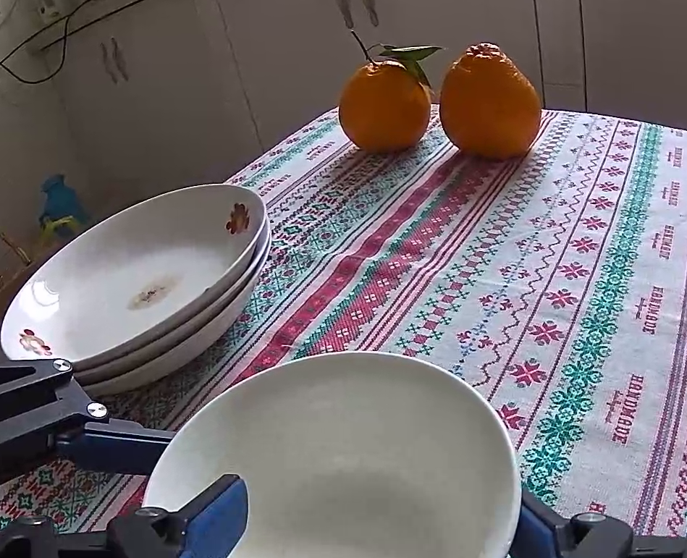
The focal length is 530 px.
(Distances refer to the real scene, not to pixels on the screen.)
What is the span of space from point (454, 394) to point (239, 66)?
1352mm

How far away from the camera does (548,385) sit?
22.8 centimetres

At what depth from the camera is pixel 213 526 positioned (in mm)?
111

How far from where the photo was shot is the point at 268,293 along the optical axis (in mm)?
336

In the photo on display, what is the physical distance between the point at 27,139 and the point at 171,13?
762 millimetres

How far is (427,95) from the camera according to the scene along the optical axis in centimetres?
45.6

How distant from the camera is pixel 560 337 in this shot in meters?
0.249

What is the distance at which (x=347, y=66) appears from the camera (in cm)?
119.6

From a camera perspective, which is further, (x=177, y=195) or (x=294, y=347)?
(x=177, y=195)

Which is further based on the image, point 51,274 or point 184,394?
point 51,274

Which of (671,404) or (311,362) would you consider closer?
(311,362)

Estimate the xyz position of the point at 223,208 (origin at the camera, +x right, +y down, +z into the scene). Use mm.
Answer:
(-83, -50, 366)

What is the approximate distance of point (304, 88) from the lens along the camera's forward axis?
128.8 centimetres

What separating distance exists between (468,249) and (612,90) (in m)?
0.834

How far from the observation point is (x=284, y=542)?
0.154 m

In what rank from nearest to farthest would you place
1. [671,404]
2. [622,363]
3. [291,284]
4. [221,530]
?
[221,530], [671,404], [622,363], [291,284]

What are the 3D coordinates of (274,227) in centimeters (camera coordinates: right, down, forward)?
(-5.2, -4.0, 40.7)

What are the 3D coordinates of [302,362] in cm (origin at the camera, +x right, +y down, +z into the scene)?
(-1.3, 2.7, 17.7)

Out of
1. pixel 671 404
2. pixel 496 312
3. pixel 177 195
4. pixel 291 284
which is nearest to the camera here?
pixel 671 404

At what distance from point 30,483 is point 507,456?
0.831ft

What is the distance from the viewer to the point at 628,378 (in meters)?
0.219

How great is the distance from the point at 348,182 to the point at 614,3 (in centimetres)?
76.5

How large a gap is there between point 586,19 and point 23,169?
5.785 ft
